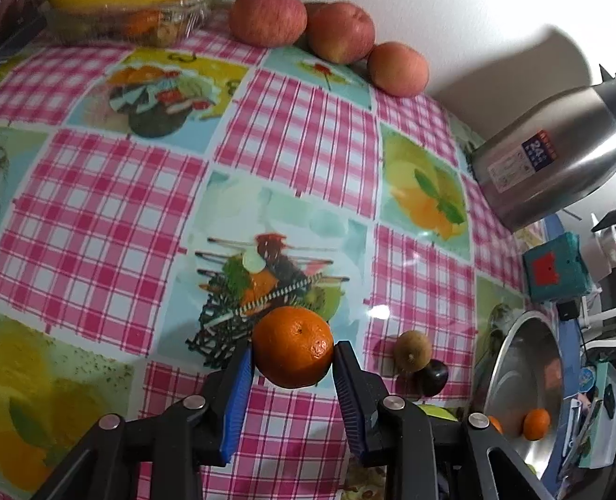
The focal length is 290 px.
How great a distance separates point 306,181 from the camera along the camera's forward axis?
0.20 metres

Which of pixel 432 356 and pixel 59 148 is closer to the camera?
pixel 59 148

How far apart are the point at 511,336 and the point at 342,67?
1.080 ft

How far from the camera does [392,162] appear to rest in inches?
9.71

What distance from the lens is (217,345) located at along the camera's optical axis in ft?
0.47

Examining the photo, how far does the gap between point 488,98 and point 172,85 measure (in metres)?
0.41

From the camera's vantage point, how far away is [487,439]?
60 millimetres

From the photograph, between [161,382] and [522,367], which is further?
[522,367]

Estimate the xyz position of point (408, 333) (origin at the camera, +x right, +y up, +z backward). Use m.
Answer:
(0.066, -0.053, -0.175)

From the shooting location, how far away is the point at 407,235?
0.22 metres

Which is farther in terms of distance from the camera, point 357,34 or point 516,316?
point 516,316

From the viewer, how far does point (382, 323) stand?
0.614 ft

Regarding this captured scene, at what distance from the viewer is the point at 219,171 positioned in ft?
0.58

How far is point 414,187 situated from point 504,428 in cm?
27.3

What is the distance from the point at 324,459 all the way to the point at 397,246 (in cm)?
16.0

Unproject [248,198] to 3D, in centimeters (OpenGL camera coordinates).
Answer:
(-3.7, 3.3, -17.8)

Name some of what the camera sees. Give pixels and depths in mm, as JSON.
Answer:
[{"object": "orange mandarin", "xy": [293, 345], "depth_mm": 112}]

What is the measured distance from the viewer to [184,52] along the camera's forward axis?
0.673 ft
